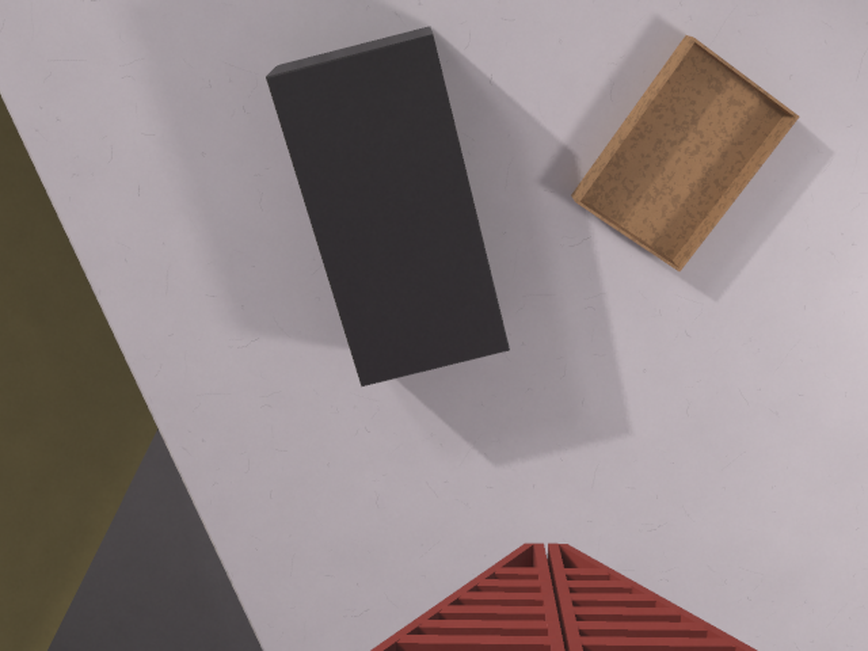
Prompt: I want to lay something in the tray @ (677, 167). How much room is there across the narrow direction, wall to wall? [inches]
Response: 2.6in

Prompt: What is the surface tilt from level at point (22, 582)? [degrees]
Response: 90 deg

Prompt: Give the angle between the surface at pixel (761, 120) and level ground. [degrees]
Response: 0 deg

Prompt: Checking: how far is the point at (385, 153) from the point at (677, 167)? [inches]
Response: 6.4in

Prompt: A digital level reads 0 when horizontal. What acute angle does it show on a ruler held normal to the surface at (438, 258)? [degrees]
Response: 90 deg

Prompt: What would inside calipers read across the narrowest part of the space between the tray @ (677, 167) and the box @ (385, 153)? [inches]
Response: 2.0in

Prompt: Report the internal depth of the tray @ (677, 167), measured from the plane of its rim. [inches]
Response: 0.6in

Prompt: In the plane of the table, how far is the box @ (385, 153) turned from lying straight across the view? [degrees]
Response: 76 deg

